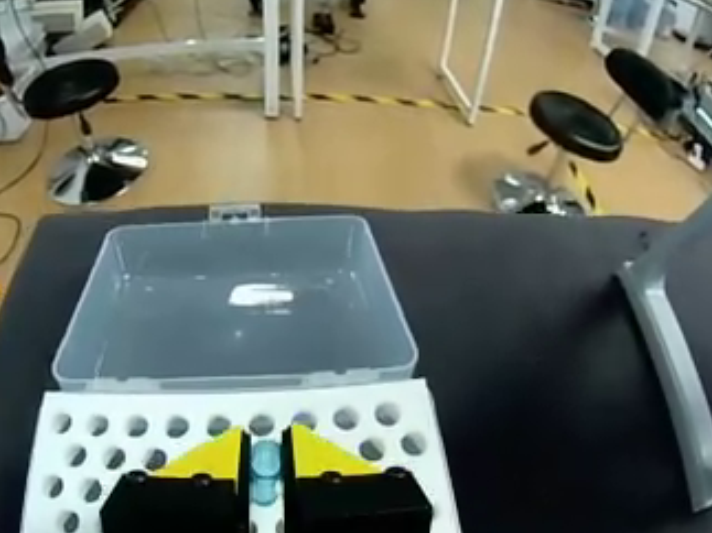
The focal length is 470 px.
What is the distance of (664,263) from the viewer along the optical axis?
0.825 ft

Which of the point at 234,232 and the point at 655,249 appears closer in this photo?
the point at 234,232

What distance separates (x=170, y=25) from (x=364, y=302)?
9.172ft

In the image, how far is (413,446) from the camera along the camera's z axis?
14.3 cm

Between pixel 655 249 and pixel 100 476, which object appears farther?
pixel 655 249

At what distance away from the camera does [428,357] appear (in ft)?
0.767

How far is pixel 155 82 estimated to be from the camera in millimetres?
1855

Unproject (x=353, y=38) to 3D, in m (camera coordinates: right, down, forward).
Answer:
(0.029, -1.210, 2.296)

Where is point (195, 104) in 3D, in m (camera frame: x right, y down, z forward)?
(-0.636, -0.664, 1.742)

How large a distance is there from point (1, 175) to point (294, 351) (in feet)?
5.850

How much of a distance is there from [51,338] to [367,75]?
2.028 m

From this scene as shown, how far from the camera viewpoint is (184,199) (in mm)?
1380

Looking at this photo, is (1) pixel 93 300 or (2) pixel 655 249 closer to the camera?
(1) pixel 93 300

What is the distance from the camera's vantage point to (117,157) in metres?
1.428

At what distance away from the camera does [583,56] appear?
8.735 ft

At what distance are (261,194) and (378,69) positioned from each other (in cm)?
104.3

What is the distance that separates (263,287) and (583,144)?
121.2 cm

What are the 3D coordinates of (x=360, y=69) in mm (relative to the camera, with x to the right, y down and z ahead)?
(47, -912, 2051)

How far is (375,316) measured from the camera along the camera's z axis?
0.691 ft

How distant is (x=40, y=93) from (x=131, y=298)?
131.6 centimetres

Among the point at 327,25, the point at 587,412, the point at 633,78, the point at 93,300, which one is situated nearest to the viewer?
the point at 93,300

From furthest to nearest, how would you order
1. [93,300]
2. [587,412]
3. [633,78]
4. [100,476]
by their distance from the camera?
[633,78] > [587,412] > [93,300] > [100,476]

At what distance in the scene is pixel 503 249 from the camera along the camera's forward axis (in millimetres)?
290
